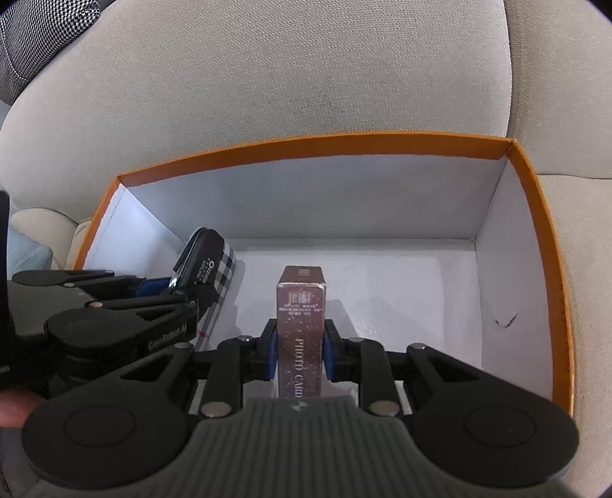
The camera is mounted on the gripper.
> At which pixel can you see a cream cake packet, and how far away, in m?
I can't spot any cream cake packet.
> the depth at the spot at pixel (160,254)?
The picture puts the spot at pixel (160,254) at a depth of 0.227 m.
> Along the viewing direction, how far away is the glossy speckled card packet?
The picture puts the glossy speckled card packet at a depth of 0.115 m.
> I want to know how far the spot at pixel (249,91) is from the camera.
From the lens, the spot at pixel (249,91) is about 0.232 m away.
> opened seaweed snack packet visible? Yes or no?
no
